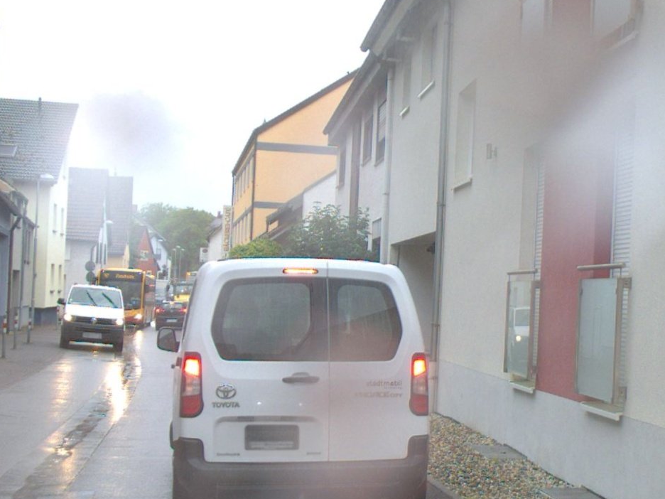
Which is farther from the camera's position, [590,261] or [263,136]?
[263,136]

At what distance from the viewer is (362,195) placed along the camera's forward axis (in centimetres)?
2807

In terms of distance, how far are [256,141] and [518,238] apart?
149 feet

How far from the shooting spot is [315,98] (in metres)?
57.5

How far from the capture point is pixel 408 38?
65.2 ft

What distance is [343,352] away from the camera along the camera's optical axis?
7.70 meters

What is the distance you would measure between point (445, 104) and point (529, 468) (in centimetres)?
721

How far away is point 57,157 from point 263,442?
51473 mm

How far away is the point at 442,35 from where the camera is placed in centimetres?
1796

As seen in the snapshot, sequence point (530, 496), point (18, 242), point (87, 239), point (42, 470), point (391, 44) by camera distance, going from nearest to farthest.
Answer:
point (530, 496), point (42, 470), point (391, 44), point (18, 242), point (87, 239)

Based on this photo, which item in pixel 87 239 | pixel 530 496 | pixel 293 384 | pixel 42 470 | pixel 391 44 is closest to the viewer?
pixel 293 384

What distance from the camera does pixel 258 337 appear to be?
7.62m

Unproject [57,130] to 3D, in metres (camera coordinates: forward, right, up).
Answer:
(59.55, -13.80, 5.70)

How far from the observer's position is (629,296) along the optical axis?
7843 millimetres

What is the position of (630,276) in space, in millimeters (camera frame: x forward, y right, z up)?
(9308, 2461, -211)

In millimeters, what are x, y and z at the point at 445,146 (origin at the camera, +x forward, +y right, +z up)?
(16675, 1645, 1421)

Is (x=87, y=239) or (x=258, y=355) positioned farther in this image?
(x=87, y=239)

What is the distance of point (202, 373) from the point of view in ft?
25.4

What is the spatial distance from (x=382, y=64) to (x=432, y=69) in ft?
11.0

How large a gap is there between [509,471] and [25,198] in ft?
128

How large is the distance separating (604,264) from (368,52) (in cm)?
1404

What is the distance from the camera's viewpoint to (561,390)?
10.6 m

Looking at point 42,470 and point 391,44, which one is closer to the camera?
point 42,470
